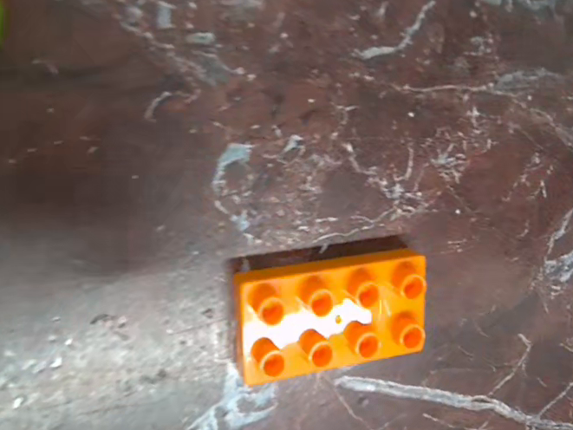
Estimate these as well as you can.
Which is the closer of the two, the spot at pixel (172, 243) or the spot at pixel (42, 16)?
The spot at pixel (42, 16).

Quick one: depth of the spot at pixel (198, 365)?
18.5 centimeters.

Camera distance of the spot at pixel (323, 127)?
18.5 centimeters.

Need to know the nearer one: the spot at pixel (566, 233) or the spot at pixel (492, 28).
The spot at pixel (492, 28).

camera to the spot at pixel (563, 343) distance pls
24.3 centimeters.

